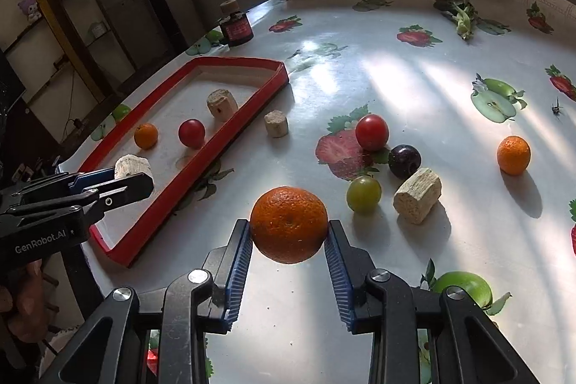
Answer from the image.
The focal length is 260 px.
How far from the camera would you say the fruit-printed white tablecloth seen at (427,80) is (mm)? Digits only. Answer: 271
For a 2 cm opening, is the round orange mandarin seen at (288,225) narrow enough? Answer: No
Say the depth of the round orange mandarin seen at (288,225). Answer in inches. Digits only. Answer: 4.3
